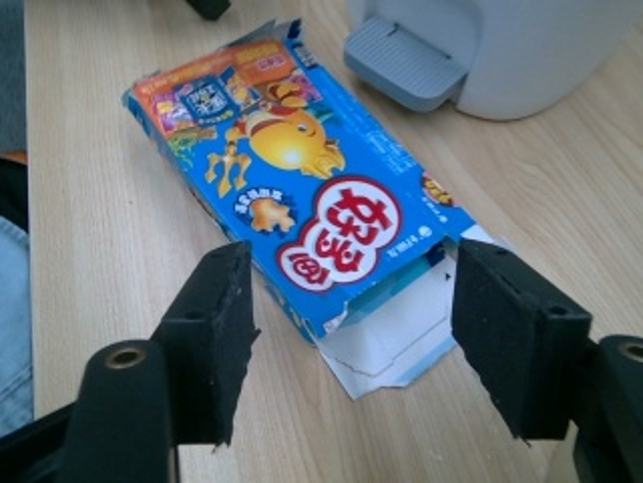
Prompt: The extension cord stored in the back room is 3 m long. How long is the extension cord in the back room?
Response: 3 m

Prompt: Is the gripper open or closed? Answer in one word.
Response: Open

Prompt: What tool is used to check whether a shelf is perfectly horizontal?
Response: A spirit level

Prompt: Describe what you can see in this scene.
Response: An opened, mostly blue snack box with a cartoon fish on it lies on a light wooden surface, between the two black jaws of a gripper. Part of a white appliance with a grey tray stands behind it, and some blue fabric shows at the left edge.

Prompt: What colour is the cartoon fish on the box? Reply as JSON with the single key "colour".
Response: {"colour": "yellow"}

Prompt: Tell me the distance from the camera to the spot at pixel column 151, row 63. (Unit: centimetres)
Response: 28.3

